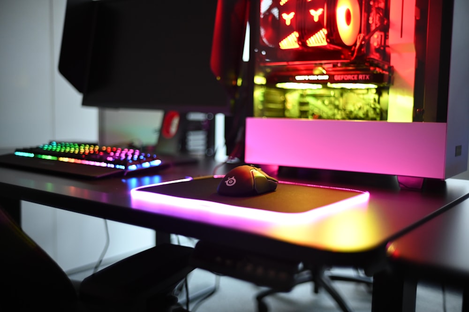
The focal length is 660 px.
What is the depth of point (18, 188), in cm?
126.3
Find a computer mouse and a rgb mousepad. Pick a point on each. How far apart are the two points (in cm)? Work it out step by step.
Computer mouse: at (246, 182), depth ≈ 113.6 cm
Rgb mousepad: at (262, 202), depth ≈ 109.2 cm
Gap in the image plane ≈ 4.1 cm
Depth gap = 113.6 - 109.2 = 4.4 cm
Distance = √(gap in the image plane² + depth gap²) = √(4.1² + 4.4²) = 6.0 cm
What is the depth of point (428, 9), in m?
1.29
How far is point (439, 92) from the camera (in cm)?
128.2
